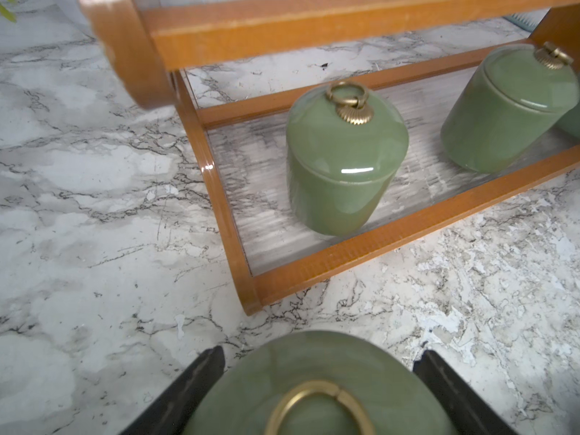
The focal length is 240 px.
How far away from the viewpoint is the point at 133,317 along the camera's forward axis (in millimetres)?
187

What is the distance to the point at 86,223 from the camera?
22.0 centimetres

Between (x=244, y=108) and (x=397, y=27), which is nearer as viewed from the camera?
(x=397, y=27)

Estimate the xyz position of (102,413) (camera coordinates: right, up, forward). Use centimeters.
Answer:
(-11.6, -11.5, 16.3)

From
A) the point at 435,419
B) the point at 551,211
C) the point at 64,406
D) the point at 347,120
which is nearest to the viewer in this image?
the point at 435,419

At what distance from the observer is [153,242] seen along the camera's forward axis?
0.696 feet

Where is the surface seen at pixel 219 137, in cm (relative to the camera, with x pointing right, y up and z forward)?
(-6.9, 7.4, 25.2)

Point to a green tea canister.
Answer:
(264, 377)

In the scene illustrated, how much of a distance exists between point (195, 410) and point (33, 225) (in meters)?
0.238

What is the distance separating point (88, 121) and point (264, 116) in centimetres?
17.4

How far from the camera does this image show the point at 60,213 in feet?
0.735

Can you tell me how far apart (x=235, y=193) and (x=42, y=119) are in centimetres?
20.9

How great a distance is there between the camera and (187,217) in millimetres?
222

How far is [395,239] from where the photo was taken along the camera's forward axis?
18.8cm

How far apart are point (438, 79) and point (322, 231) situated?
276 mm

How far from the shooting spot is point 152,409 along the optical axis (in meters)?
0.066

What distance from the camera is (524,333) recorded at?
0.178 m

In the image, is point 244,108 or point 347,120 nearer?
point 347,120
